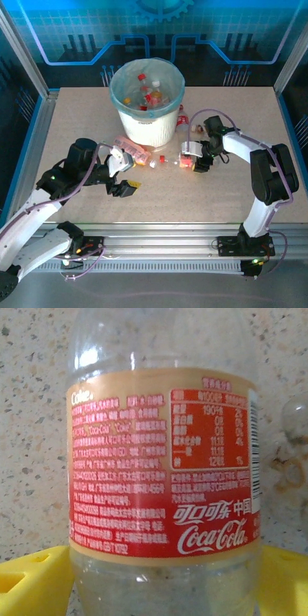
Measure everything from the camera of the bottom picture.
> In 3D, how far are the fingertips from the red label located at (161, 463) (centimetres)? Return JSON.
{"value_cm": 4.9}
